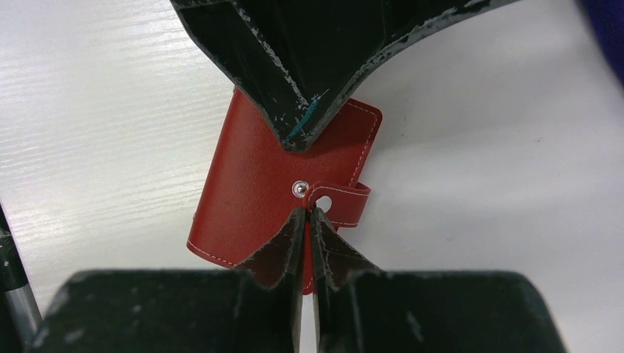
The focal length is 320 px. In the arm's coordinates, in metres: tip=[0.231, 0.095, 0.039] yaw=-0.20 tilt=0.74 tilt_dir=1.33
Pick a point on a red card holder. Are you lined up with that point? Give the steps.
Red card holder: at (248, 201)
Going straight down, the gripper lands at: (305, 198)
Gap right in the image ≈ -0.029 m
Gap up in the image ≈ 0.002 m
Image right, in the arm's axes = (cos(yaw), sin(yaw)) = (cos(-0.20), sin(-0.20)) = (0.980, -0.199)
Image up, in the arm's axes = (-sin(yaw), cos(yaw)) = (0.199, 0.980)
Move = gap right · image right + gap up · image up = -0.029 · (0.980, -0.199) + 0.002 · (0.199, 0.980) = (-0.028, 0.008) m
Target = tip + move = (0.231, 0.095) + (-0.028, 0.008) = (0.203, 0.103) m
Length of the move = √((-0.028)² + 0.008²) = 0.029 m
Lined up (within 0.02 m)? 0.029 ≥ 0.02, so no
